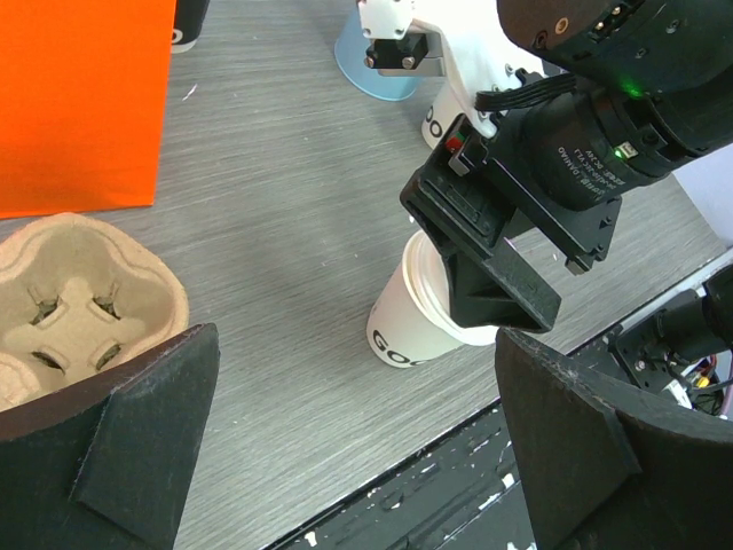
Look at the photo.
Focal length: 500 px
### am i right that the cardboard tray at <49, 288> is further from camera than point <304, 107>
no

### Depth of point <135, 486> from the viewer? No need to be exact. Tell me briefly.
Somewhere near 4 inches.

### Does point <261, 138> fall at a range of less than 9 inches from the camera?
no

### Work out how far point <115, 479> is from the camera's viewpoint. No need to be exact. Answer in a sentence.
Its depth is about 3 inches.

